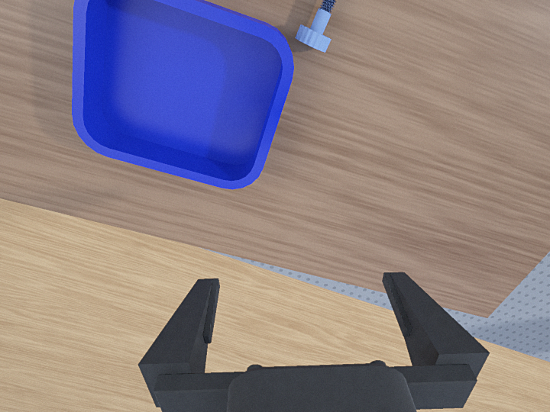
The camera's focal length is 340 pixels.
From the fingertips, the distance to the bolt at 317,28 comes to 0.137 metres.
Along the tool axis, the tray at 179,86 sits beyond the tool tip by 0.117 metres.
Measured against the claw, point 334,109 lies right.
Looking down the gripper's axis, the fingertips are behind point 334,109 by 0.118 metres.
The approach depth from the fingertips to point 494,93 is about 0.117 metres.
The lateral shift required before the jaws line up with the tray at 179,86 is 0.069 metres left.
